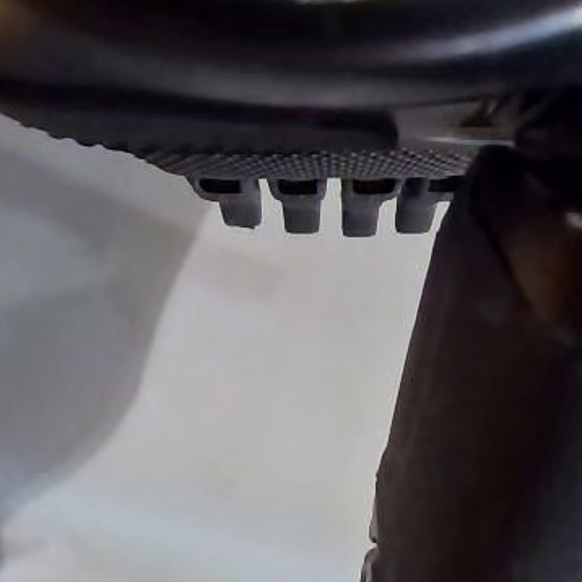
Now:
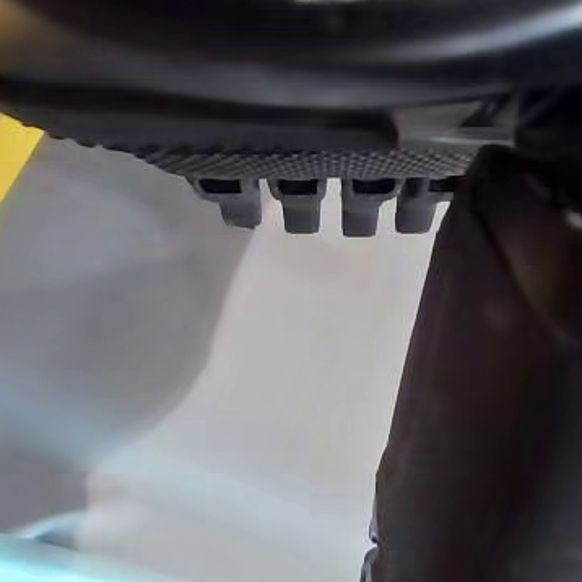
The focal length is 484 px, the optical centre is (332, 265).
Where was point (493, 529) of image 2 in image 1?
on the gripper
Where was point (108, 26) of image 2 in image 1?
on the gripper
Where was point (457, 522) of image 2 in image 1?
on the gripper
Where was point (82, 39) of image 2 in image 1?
on the gripper
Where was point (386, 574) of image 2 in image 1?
on the gripper
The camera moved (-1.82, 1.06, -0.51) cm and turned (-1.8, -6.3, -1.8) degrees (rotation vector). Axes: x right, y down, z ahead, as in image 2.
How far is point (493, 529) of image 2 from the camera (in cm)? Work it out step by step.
Same point in image 1: it moves with the camera, so can't triangulate
Depth by eye: about 5.7 cm
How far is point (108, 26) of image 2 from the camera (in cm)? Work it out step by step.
Same point in image 1: it moves with the camera, so can't triangulate
Depth by eye: about 4.7 cm
